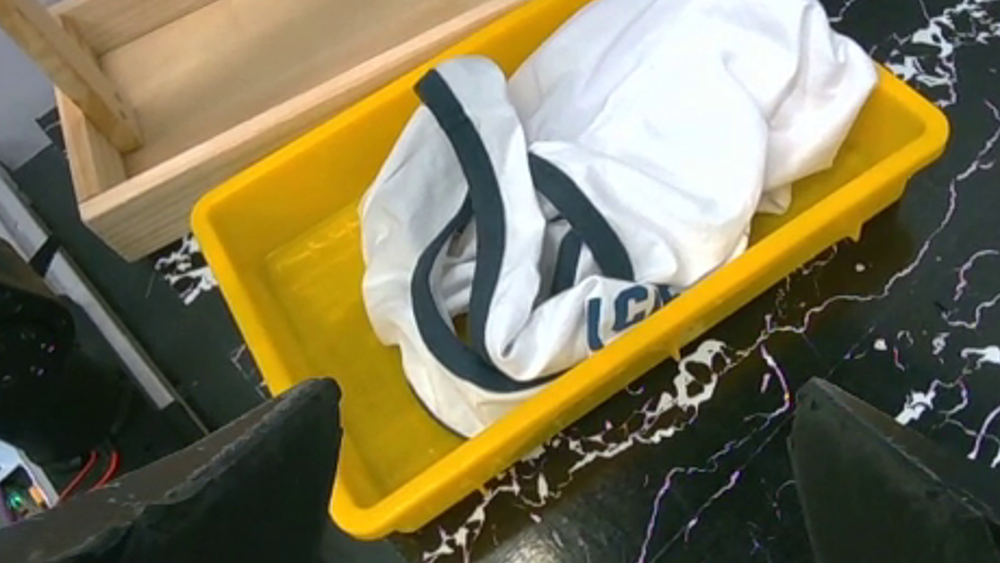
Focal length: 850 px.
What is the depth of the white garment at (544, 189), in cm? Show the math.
Physical size ≈ 29.8 cm
Edges: (368, 311), (815, 3)
Size in pixels = √((815 - 368)² + (311 - 3)²) = 543 px
Depth = focal length × physical size / size in pixels = 850 × 29.8 / 543 = 46.6 cm
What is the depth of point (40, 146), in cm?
70.2
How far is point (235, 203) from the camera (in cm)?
51.4
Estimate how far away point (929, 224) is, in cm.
48.8
